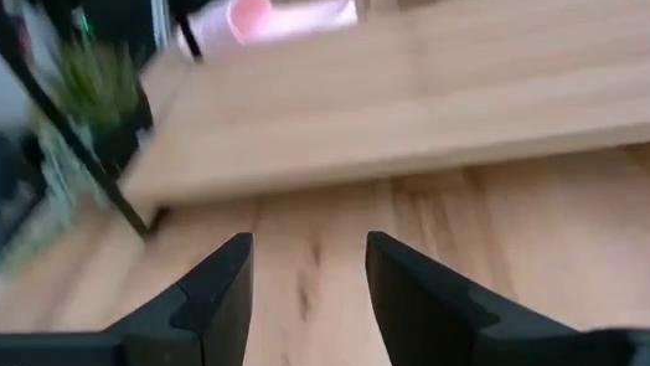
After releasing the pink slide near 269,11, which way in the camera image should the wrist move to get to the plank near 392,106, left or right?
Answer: right
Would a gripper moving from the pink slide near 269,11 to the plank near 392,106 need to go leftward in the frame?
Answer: no
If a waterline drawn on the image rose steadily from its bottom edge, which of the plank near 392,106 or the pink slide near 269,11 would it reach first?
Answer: the plank
